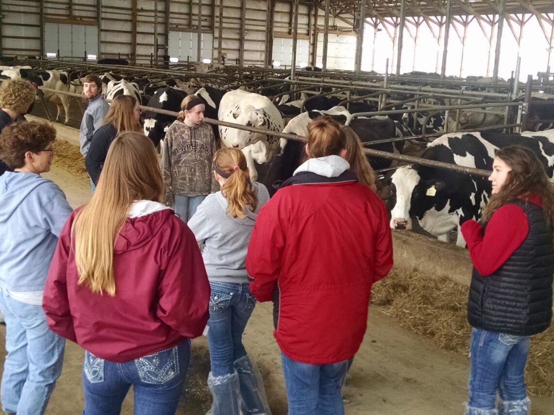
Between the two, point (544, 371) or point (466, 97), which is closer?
point (544, 371)

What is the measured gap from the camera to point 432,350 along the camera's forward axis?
431 cm

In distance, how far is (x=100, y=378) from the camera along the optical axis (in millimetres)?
2246

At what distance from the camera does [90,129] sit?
6.01 m

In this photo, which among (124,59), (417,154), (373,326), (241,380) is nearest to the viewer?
(241,380)

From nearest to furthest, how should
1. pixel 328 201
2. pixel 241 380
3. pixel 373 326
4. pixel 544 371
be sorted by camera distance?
pixel 328 201 → pixel 241 380 → pixel 544 371 → pixel 373 326

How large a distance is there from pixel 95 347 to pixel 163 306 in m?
0.28

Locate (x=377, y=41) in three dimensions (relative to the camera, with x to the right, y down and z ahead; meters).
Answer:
(6.40, -10.58, 42.37)

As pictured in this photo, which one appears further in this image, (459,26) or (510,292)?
(459,26)

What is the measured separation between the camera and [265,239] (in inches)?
99.7

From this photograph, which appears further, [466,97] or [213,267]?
[466,97]

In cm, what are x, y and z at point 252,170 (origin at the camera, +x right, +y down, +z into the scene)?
(-24, -38, 686)

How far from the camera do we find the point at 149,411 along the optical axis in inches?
89.9

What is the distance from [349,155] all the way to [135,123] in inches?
96.8

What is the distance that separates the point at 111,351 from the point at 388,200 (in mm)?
6337

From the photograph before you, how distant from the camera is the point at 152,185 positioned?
2.32 m

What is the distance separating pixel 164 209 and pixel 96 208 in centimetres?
22

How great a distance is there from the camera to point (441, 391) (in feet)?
12.3

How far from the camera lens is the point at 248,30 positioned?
3940cm

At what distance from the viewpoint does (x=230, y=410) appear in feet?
9.94

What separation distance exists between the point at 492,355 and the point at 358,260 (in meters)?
0.77

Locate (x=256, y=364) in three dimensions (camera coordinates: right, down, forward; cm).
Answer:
(-12, 89, 382)

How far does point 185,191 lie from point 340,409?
97.8 inches
